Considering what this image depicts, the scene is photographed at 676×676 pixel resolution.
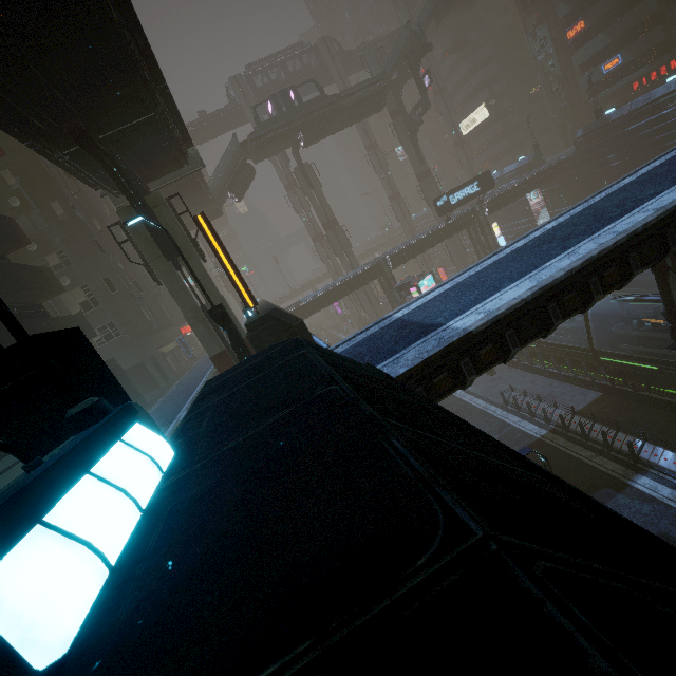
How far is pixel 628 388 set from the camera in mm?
19062

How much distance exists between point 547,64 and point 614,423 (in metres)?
56.0

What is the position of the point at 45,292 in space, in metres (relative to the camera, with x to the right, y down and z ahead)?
(-15.45, -2.43, 17.88)

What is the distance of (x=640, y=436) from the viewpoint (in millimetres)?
16672

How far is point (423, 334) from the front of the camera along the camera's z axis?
26.3ft

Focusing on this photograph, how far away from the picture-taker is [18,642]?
2.50 ft

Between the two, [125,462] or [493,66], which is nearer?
[125,462]

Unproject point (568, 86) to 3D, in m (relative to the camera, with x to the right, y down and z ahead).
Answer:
(32.60, -35.59, 47.75)

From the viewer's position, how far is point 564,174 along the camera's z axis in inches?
1679

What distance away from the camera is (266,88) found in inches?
2112

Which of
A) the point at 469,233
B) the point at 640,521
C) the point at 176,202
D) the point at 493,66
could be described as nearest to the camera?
the point at 640,521

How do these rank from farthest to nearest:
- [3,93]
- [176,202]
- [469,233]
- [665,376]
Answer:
[469,233] > [176,202] > [665,376] > [3,93]

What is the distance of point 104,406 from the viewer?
63.7 inches

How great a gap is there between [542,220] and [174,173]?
4953 centimetres

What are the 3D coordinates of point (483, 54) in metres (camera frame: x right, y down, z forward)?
(25.07, -48.95, 58.34)

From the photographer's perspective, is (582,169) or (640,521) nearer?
(640,521)

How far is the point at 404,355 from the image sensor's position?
7.40m

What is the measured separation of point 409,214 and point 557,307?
184ft

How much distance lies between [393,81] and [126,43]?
44948 millimetres

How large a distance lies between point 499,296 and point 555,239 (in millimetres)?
3815

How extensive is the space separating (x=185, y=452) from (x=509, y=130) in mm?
77971

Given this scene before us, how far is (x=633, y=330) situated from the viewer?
62.7 ft

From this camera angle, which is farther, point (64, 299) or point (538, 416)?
point (64, 299)
